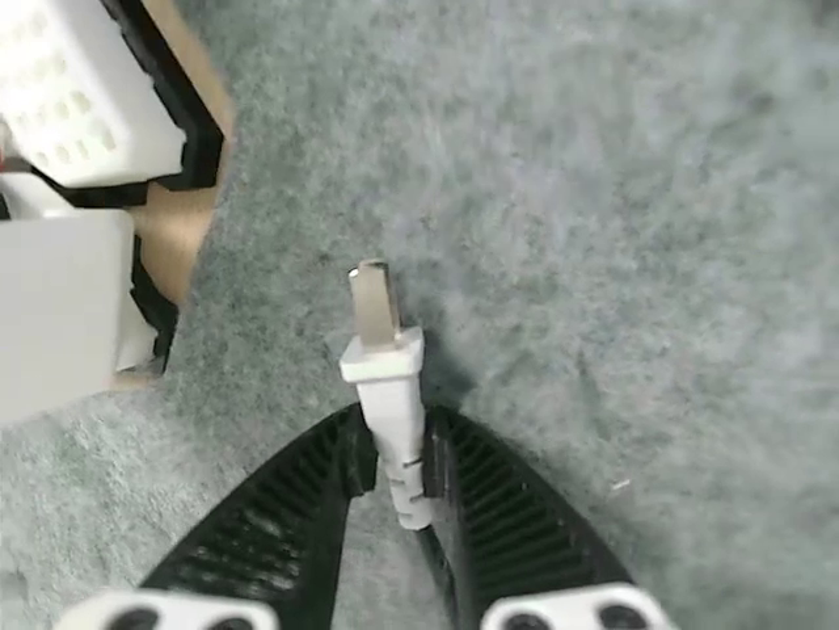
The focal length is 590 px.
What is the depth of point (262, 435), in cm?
16.8
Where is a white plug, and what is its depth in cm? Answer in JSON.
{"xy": [383, 357], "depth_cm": 11.5}
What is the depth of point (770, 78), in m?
0.09
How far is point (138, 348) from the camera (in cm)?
17.1
